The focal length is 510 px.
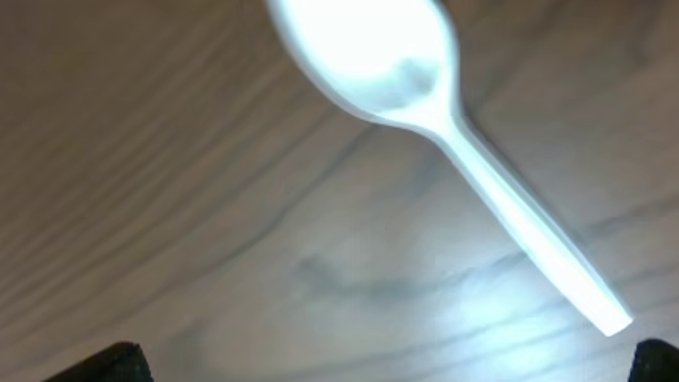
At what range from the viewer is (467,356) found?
187 mm

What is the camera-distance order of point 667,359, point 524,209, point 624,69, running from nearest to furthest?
point 667,359 < point 624,69 < point 524,209

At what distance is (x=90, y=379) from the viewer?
81 millimetres

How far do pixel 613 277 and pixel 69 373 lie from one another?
6.20 inches

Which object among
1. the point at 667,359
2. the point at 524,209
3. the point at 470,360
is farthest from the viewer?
the point at 470,360

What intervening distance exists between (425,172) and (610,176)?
0.058 m

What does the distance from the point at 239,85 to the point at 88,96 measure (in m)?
0.052

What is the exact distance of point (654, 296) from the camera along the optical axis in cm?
16.4

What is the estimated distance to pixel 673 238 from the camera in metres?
0.156

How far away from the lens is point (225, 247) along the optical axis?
18.7 cm

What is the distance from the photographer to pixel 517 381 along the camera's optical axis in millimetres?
187

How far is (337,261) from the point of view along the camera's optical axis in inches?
7.13

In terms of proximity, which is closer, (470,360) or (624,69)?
(624,69)

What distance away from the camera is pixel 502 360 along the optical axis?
185 mm

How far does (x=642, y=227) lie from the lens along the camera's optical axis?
6.15 inches

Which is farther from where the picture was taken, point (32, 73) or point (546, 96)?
point (32, 73)

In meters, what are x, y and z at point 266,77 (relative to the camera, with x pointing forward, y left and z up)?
(0.161, 0.022, 0.035)

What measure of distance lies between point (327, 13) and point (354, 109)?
2.9cm

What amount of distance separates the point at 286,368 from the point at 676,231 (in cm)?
14.9

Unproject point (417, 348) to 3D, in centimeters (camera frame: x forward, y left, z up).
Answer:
(18.9, -2.9, -5.9)

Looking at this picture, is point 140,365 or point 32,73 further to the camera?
point 32,73

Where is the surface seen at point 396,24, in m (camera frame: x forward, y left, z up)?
(0.142, -0.016, 0.047)
